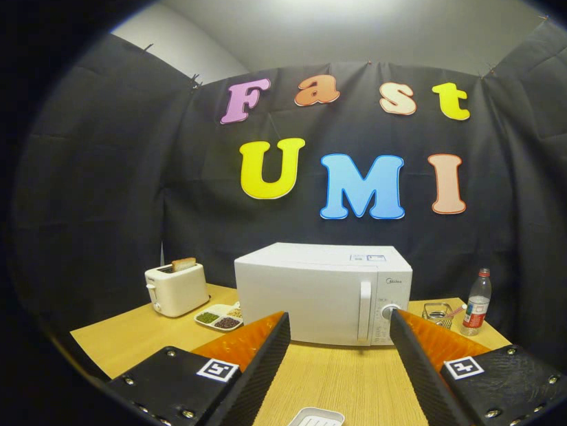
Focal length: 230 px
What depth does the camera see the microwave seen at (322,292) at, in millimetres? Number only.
425
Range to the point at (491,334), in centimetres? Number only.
28.6
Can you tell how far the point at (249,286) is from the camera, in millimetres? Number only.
486
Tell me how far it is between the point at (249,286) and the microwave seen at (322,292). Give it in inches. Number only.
6.7
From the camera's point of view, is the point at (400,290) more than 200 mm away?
yes
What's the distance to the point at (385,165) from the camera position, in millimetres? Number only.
826
